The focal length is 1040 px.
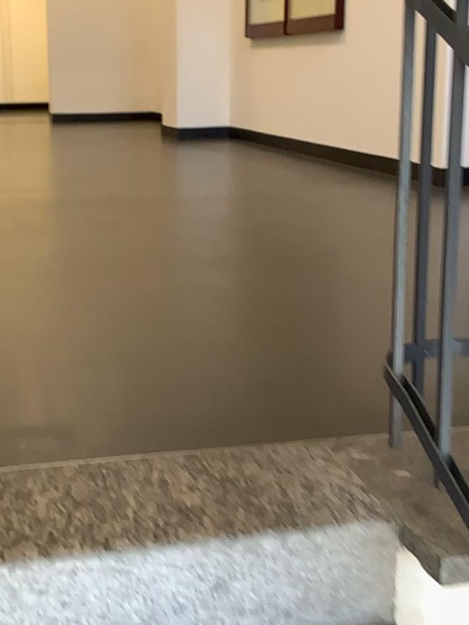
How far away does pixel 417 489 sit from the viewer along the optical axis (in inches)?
63.1

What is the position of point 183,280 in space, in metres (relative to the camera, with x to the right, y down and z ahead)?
(-0.15, -0.09, 3.05)

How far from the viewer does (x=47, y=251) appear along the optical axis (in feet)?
11.3

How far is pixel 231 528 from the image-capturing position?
58.0 inches

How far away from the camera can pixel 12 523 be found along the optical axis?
4.81 feet

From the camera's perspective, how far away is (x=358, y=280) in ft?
10.1

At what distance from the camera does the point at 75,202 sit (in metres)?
4.45

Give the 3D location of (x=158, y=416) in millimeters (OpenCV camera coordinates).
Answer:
(-138, 189, 1894)

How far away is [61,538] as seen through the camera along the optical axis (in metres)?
1.43

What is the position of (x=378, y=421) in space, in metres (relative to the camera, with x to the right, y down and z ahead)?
(0.26, 0.19, 1.90)

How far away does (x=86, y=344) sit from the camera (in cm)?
238

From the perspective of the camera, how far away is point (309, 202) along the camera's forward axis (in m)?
4.50
